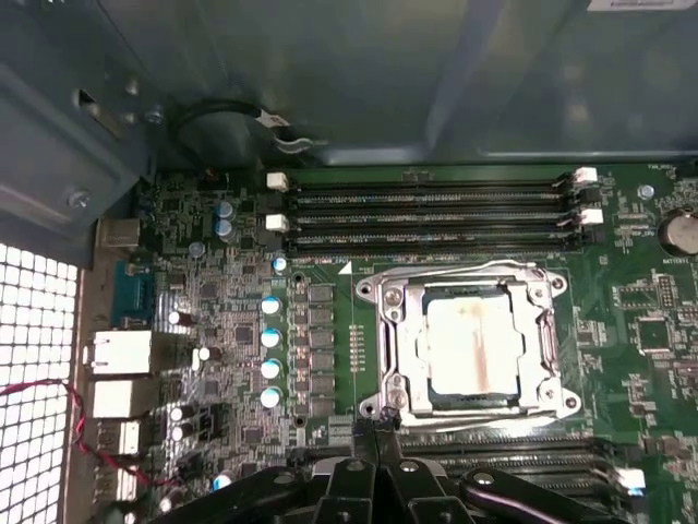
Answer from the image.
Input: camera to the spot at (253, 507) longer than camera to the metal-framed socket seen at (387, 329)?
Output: No.
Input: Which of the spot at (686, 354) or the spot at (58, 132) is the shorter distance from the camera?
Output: The spot at (58, 132).
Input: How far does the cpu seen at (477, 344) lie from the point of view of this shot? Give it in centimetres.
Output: Roughly 19.9 centimetres.
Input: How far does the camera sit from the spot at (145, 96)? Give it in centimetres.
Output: Roughly 15.6 centimetres.
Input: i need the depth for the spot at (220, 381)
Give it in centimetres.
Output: Roughly 20.2 centimetres.
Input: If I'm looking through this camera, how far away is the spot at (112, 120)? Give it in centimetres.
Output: Roughly 14.6 centimetres.
